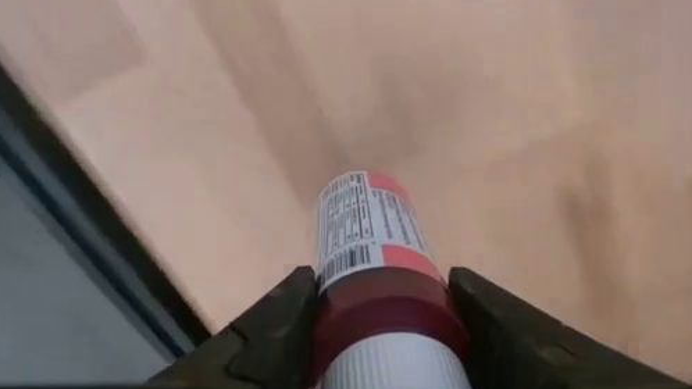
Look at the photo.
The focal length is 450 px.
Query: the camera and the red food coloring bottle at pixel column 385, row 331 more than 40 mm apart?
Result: yes
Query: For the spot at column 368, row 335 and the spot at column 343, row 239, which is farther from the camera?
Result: the spot at column 343, row 239
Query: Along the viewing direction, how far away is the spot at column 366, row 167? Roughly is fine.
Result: 181 mm
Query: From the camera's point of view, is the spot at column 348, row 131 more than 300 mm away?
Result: no
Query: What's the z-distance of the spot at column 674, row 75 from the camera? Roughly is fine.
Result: 167 mm
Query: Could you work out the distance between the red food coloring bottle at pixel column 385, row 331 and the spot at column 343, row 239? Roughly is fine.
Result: 32 mm
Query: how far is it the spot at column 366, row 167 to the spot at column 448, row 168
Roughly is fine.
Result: 33 mm
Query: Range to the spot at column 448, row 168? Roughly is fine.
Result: 182 mm
